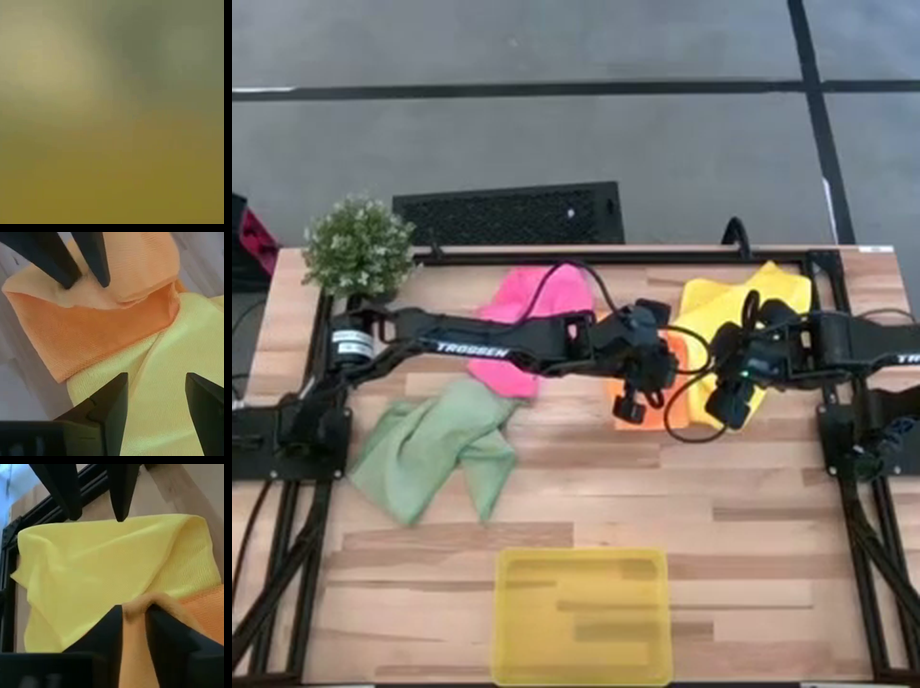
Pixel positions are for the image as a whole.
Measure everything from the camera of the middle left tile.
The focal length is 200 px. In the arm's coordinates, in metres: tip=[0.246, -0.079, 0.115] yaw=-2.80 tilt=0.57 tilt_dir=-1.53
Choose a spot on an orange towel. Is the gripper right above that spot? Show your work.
Orange towel: pixel (95, 332)
Going straight down, the gripper lands at: (128, 381)
Error right in the picture ≈ -0.039 m
Error up in the picture ≈ 0.055 m
Picture right, in the arm's axes = (cos(yaw), sin(yaw)) = (cos(-2.80), sin(-2.80)) = (-0.942, -0.335)
Picture up, in the arm's axes = (-sin(yaw), cos(yaw)) = (0.335, -0.942)
Move = error right · picture right + error up · picture up = -0.039 · (-0.942, -0.335) + 0.055 · (0.335, -0.942) = (0.055, -0.039) m
New position = tip + move = (0.246, -0.079) + (0.055, -0.039) = (0.301, -0.118) m
Distance to move = √(0.055² + (-0.039)²) = 0.067 m
Lined up (within 0.02 m)? 0.067 ≥ 0.02, so no
